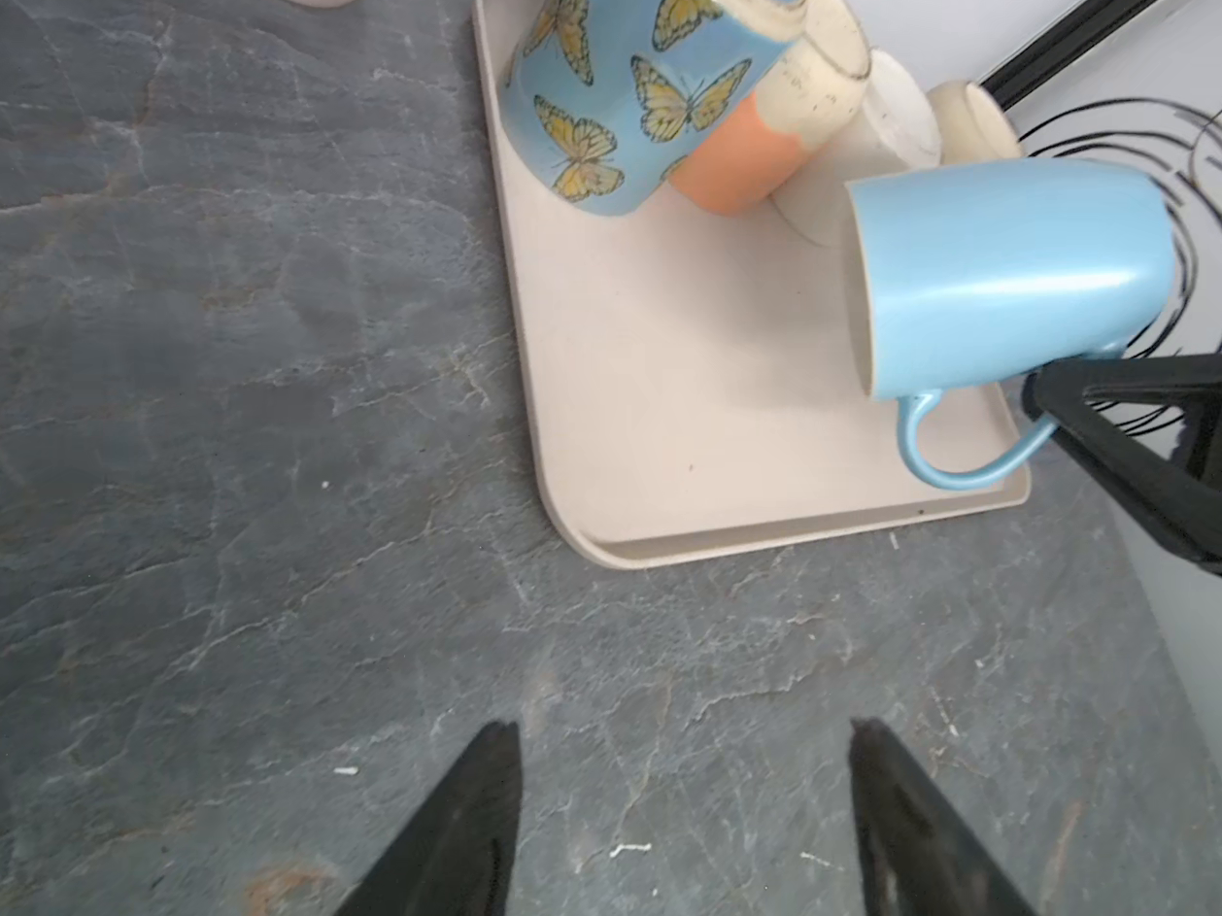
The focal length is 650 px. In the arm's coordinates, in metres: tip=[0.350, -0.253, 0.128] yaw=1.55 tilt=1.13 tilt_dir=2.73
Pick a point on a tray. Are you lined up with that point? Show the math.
Tray: at (709, 432)
Spot straight below the gripper: (396, 774)
Gap right in the image ≈ 0.110 m
Gap up in the image ≈ 0.125 m
Image right, in the arm's axes = (cos(yaw), sin(yaw)) = (cos(1.55), sin(1.55)) = (0.021, 1.000)
Image up, in the arm's axes = (-sin(yaw), cos(yaw)) = (-1.000, 0.021)
Move = gap right × image right + gap up × image up = 0.110 × (0.021, 1.000) + 0.125 × (-1.000, 0.021) = (-0.123, 0.113) m
Target = tip + move = (0.350, -0.253) + (-0.123, 0.113) = (0.227, -0.140) m
Distance to move = √((-0.123)² + 0.113²) = 0.167 m
Lined up (within 0.02 m)? 0.167 ≥ 0.02, so no
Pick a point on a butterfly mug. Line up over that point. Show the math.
Butterfly mug: at (670, 16)
Spot straight below the gripper: (396, 774)
Gap right in the image ≈ 0.016 m
Gap up in the image ≈ 0.209 m
Image right, in the arm's axes = (cos(yaw), sin(yaw)) = (cos(1.55), sin(1.55)) = (0.021, 1.000)
Image up, in the arm's axes = (-sin(yaw), cos(yaw)) = (-1.000, 0.021)
Move = gap right × image right + gap up × image up = 0.016 × (0.021, 1.000) + 0.209 × (-1.000, 0.021) = (-0.209, 0.020) m
Target = tip + move = (0.350, -0.253) + (-0.209, 0.020) = (0.141, -0.233) m
Distance to move = √((-0.209)² + 0.020²) = 0.210 m
Lined up already (within 0.02 m)? 0.210 ≥ 0.02, so no
